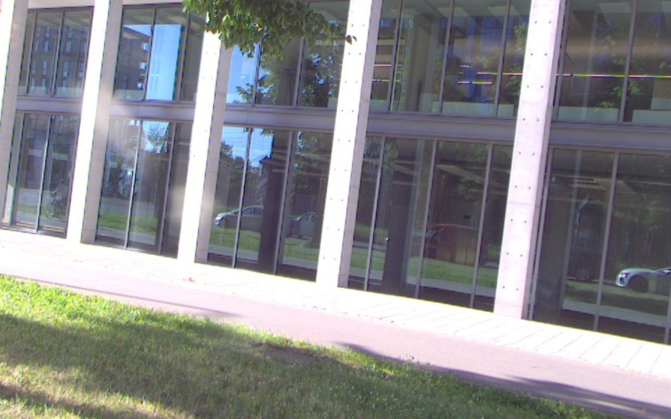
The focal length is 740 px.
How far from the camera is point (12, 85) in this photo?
20733 millimetres

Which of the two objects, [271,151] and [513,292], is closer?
[513,292]

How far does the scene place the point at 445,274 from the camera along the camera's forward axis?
87.4 ft

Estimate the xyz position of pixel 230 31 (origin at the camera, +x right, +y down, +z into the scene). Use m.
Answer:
(-0.94, -1.53, 6.56)

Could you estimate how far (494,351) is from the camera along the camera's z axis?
10.2m

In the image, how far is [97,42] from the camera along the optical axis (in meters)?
18.9

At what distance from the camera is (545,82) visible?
13.8 meters

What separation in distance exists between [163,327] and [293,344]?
157cm

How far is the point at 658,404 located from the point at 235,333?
4676 mm

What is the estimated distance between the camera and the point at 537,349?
10776mm

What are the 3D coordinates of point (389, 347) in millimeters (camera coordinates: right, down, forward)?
(668, 1698, 9528)

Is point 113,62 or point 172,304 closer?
point 172,304

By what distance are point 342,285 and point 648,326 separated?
21.6ft

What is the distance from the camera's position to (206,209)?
1728 cm

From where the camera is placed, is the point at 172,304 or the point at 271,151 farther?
the point at 271,151

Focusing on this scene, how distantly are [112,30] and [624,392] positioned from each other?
1532 cm

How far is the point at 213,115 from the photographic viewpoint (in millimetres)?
17164

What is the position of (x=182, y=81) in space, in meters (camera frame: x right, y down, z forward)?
(-4.23, -3.40, 20.15)

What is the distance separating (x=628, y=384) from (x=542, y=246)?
666 centimetres

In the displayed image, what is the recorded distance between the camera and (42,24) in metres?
24.7

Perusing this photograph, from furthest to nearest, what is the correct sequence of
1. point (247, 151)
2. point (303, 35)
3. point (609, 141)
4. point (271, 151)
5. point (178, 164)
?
1. point (178, 164)
2. point (271, 151)
3. point (247, 151)
4. point (609, 141)
5. point (303, 35)

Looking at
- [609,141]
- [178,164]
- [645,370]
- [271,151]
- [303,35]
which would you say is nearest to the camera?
[303,35]

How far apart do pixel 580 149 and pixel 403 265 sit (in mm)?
5204
